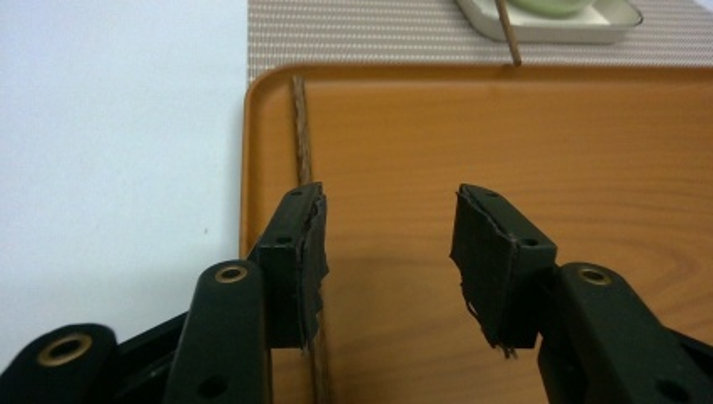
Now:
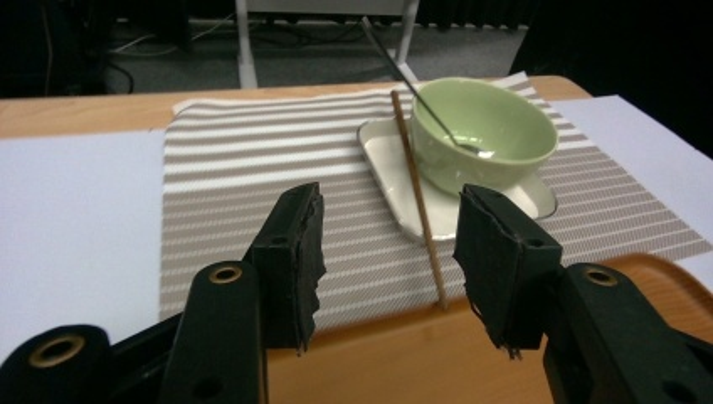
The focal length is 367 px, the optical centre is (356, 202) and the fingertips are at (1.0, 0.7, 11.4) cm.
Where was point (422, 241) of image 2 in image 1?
[497, 30]
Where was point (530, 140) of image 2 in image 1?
out of view
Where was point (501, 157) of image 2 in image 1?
out of view
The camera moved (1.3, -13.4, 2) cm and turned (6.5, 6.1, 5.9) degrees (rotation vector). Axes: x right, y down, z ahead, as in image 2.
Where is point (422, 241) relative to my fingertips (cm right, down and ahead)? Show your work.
In image 1: (497, 30)
Lens distortion: small
With the camera's turn undone = (497, 30) rotated by (-6.5, -6.1, -5.9) degrees = (434, 72)
Disparity in y = 72 - 241 = -169 px
Pixels from centre = 72 - 202 = -130 px
Depth = (focal length · move down - pixels from centre · move ahead) / disparity = (367 · (-13.4) - (-130) · 2) / (-169) = (-4917.8 - (-260)) / (-169) = -4657.8 / (-169) = 27.6 cm
Right of the camera = (x - centre x) · depth / focal length = (422 - 356) · 27.6 / 367 = 5.0 cm
Down from the camera = (y - centre y) · depth / focal length = (241 - 202) · 27.6 / 367 = 2.9 cm
From the fingertips = (right, down, depth) - fingertips = (5.0, 2.9, 27.6) - (1.0, 0.7, 11.4) = (4.0, 2.2, 16.2) cm
Between the fingers? no
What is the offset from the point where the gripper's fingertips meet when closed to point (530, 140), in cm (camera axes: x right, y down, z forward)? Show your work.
In image 1: out of view, so can't triangulate
Depth ≈ 31.9 cm
Right of the camera = (x - centre x) · depth / focal length = (530 - 356) · 31.9 / 367 = 15.1 cm
Down from the camera = (y - centre y) · depth / focal length = (140 - 202) · 31.9 / 367 = -5.4 cm
From the fingertips = (right, down, depth) - fingertips = (15.1, -5.4, 31.9) - (1.0, 0.7, 11.4) = (14.1, -6.1, 20.5) cm
Between the fingers? no
